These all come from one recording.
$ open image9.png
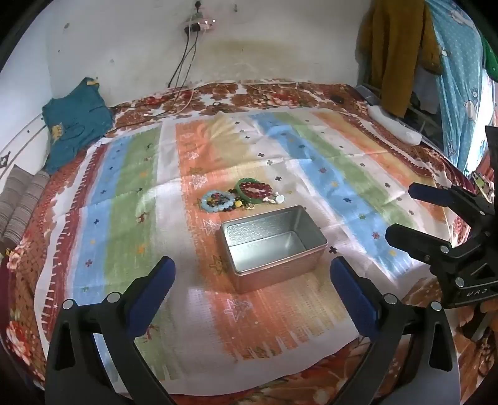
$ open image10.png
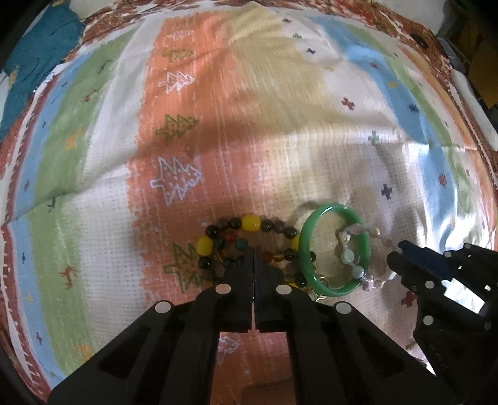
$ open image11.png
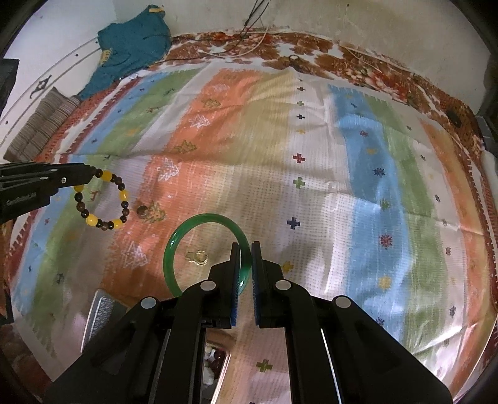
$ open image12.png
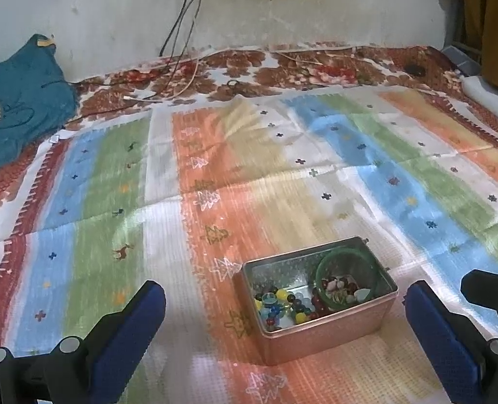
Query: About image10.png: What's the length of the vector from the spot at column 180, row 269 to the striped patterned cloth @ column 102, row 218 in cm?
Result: 8.2 cm
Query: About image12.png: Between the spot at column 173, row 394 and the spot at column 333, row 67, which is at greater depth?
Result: the spot at column 333, row 67
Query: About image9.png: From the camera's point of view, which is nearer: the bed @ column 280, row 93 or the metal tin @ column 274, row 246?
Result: the metal tin
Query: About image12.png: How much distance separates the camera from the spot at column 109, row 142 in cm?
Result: 66.4 cm
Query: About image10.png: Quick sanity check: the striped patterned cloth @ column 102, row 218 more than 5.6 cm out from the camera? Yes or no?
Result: yes
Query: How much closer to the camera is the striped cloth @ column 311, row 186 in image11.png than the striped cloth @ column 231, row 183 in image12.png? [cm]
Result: 26.8 cm
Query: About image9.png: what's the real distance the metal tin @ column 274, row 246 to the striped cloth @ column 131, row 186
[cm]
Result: 38.0 cm
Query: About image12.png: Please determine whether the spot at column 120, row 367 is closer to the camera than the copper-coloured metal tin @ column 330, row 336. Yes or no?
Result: yes
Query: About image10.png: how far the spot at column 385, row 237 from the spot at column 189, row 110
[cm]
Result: 22.4 cm
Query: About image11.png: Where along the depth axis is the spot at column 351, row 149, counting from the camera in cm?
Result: 29.6 cm
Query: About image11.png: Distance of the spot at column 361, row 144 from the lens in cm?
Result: 30.7 cm
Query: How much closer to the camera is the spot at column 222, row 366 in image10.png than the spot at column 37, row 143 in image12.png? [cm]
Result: 58.3 cm
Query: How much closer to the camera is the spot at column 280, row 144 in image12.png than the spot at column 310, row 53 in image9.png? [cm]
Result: 29.9 cm
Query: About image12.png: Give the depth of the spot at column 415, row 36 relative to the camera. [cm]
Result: 110.0 cm
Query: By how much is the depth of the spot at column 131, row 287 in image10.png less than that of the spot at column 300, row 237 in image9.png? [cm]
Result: 21.4 cm
